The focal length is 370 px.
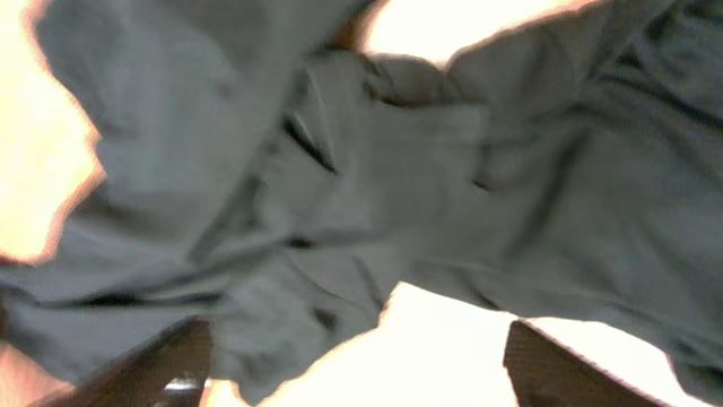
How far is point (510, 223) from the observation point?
0.723ft

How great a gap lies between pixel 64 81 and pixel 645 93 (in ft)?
1.307

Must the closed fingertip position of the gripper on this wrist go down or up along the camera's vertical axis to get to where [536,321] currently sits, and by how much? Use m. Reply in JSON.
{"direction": "down", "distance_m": 0.047}

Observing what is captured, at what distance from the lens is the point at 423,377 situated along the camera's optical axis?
0.296 meters

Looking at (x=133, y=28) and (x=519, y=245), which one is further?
(x=133, y=28)

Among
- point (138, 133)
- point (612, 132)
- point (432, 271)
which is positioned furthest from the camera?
point (138, 133)

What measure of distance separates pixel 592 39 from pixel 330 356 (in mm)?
288

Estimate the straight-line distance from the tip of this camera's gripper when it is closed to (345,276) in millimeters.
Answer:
143

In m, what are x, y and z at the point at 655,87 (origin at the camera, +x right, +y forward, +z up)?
(0.149, 0.182, 0.057)

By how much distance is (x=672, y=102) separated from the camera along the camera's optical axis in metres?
0.181

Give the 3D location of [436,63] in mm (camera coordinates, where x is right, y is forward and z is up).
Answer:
(46, 214, 81)

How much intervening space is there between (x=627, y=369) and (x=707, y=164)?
14.8 centimetres

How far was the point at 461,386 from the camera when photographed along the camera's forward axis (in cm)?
28.9

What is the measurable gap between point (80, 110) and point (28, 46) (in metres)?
0.061

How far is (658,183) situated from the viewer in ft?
0.620

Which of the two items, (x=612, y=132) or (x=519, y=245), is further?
(x=519, y=245)

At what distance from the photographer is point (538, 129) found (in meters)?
0.200

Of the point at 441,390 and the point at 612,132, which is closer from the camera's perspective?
the point at 612,132

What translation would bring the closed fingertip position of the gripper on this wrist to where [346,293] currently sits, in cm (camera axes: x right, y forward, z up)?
(-0.8, 15.2, -2.7)

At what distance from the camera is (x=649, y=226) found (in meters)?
0.195

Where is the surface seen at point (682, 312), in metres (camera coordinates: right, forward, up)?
(0.179, 0.200, -0.061)

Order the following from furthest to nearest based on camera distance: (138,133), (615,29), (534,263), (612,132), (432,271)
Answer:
(138,133), (432,271), (534,263), (612,132), (615,29)

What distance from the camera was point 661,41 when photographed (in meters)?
0.173

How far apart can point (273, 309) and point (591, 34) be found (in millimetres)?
254

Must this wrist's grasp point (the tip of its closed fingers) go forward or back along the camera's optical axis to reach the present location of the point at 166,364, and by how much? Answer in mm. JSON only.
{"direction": "back", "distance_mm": 26}

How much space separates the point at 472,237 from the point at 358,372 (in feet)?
0.542

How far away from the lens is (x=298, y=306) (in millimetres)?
262
